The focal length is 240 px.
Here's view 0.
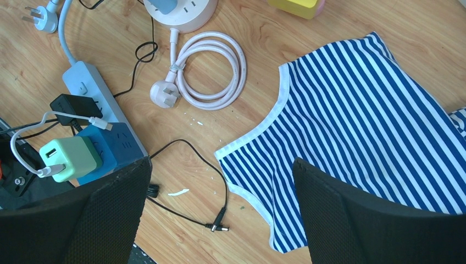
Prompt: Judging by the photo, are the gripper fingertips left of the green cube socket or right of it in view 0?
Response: right

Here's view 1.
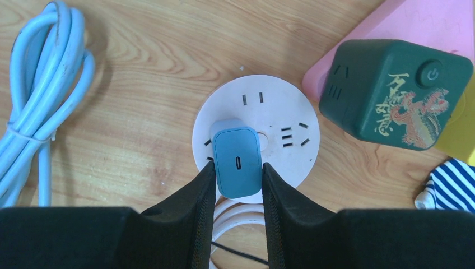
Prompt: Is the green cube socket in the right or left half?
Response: right

